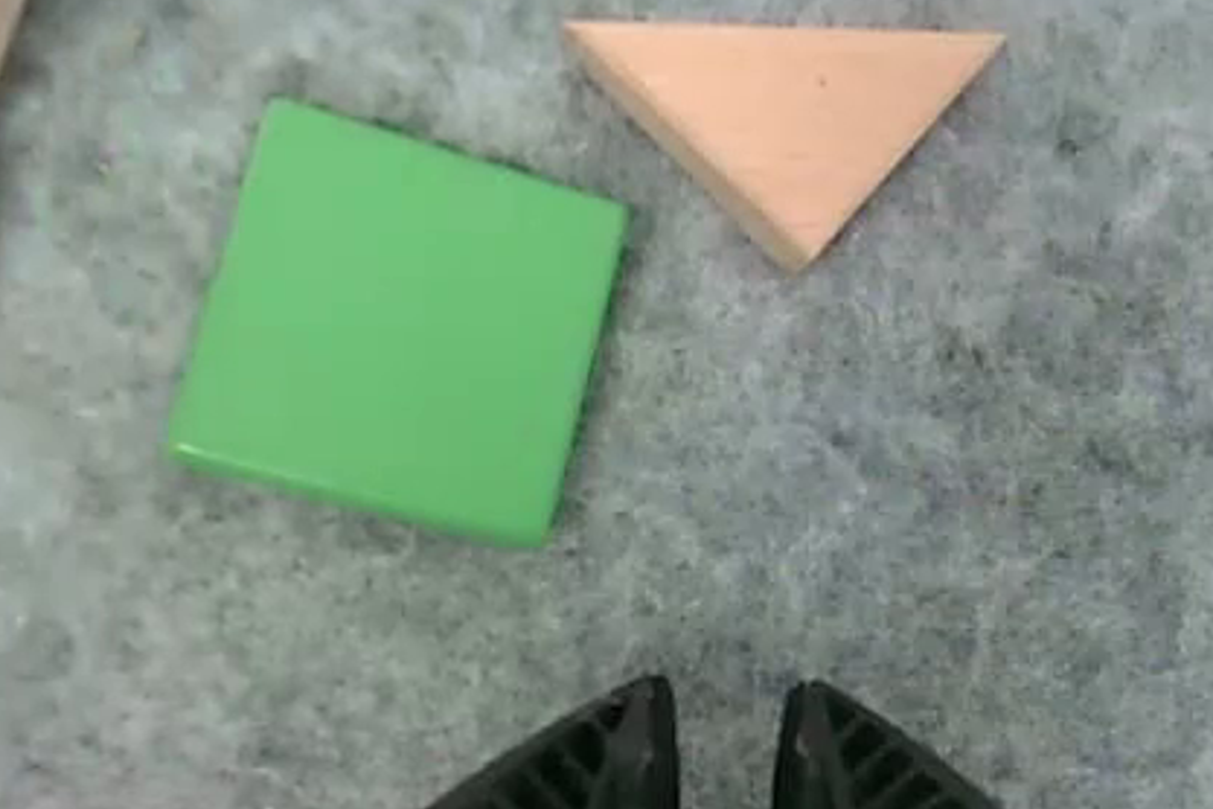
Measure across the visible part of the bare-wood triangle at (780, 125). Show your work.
Real span ~ 2.3 cm
Edge pixels: (776, 260), (784, 27)
Span in the image = sqrt((784 - 776)**2 + (260 - 27)**2) = 233 px
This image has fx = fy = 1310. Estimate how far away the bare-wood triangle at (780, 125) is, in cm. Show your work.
Depth = focal length * real span / span in the image = 1310 * 2.3 / 233 = 12.9 cm
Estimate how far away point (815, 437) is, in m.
0.138
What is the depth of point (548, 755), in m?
0.111
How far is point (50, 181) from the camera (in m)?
0.121
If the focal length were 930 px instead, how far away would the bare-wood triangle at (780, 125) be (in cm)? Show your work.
Depth = focal length * real span / span in the image = 930 * 2.3 / 233 = 9.2 cm
